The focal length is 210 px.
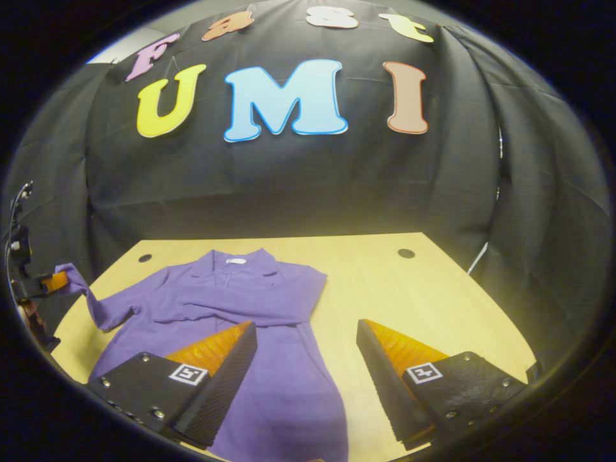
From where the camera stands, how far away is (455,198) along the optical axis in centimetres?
56.8

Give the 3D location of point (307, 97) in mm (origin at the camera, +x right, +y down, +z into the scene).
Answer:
(-1, -412, 452)

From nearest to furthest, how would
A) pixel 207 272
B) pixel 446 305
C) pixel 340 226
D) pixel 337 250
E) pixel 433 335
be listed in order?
pixel 433 335 < pixel 446 305 < pixel 207 272 < pixel 337 250 < pixel 340 226

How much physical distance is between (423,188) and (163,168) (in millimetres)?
871

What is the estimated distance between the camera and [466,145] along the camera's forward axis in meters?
0.478

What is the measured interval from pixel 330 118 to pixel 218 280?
55.9cm

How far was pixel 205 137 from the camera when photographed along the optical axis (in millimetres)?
509

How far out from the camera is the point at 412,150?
53.9 cm

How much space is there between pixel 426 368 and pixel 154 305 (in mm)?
484

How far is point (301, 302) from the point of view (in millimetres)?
361

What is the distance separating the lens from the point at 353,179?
579 mm

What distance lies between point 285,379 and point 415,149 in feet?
2.349

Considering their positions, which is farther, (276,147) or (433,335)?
(276,147)

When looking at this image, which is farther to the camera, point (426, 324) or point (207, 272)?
point (207, 272)

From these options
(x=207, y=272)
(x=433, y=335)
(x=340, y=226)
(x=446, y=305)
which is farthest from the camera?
(x=340, y=226)

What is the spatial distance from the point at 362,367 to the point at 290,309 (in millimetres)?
167

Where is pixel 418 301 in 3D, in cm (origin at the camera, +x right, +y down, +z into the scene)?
(22.6, 16.2, 35.4)

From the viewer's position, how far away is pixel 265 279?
0.457 metres

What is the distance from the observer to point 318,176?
1.872ft

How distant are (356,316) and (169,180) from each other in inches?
27.46

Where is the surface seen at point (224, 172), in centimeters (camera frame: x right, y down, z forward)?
(-25.0, -20.1, 55.9)

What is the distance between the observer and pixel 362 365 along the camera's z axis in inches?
9.28

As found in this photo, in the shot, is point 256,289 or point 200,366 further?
point 256,289
